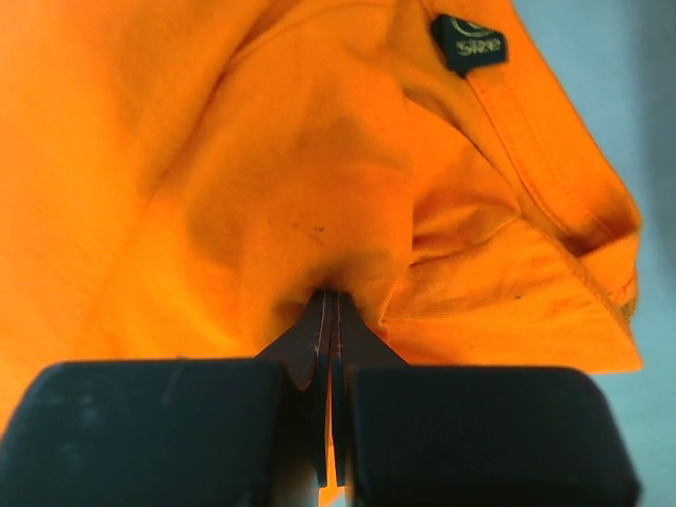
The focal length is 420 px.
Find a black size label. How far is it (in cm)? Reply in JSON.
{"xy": [468, 45], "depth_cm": 11.2}
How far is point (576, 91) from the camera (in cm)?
12.1
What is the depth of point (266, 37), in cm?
11.8
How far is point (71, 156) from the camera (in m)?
0.138
